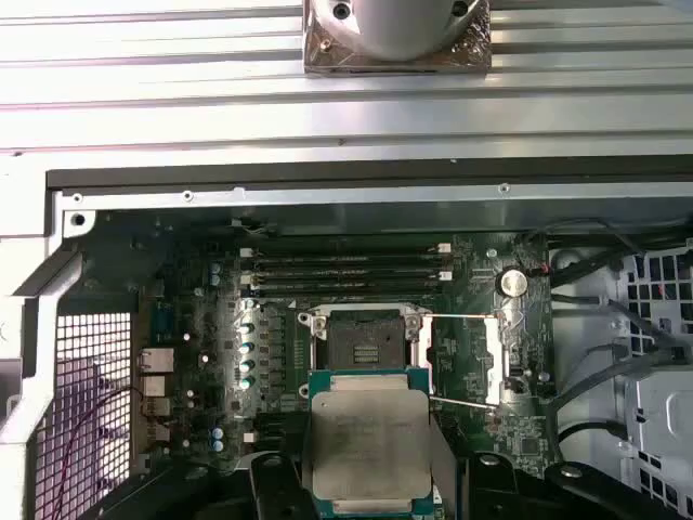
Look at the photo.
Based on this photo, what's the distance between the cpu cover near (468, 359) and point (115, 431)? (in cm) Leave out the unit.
25.0

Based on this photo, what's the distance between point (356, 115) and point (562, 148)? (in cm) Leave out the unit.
17.4

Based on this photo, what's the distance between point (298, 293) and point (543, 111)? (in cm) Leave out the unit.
25.5

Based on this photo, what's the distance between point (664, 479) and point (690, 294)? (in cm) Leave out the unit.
13.4

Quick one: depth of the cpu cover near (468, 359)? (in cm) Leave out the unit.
32.6

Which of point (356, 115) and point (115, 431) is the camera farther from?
point (356, 115)

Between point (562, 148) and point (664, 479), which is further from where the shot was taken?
point (562, 148)

